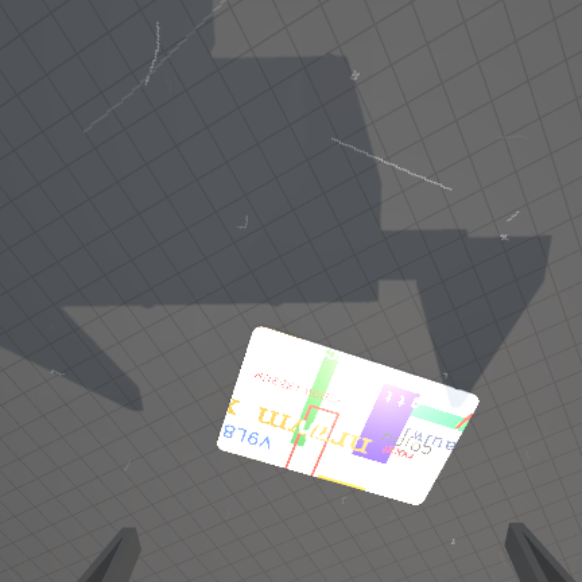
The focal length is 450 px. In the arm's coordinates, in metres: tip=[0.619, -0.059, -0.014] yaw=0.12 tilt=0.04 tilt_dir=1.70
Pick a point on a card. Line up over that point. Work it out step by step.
Card: pixel (342, 416)
Going straight down, the gripper lands at: (320, 442)
Gap right in the picture ≈ 0.009 m
Gap up in the picture ≈ 0.012 m
Picture right, in the arm's axes = (cos(yaw), sin(yaw)) = (cos(0.12), sin(0.12)) = (0.993, 0.120)
Picture up, in the arm's axes = (-sin(yaw), cos(yaw)) = (-0.120, 0.993)
Move = gap right × picture right + gap up × picture up = 0.009 × (0.993, 0.120) + 0.012 × (-0.120, 0.993) = (0.007, 0.013) m
New position = tip + move = (0.619, -0.059) + (0.007, 0.013) = (0.626, -0.046) m
Distance to move = √(0.007² + 0.013²) = 0.015 m
Lined up before moving (within 0.02 m)? 0.015 < 0.02, so yes
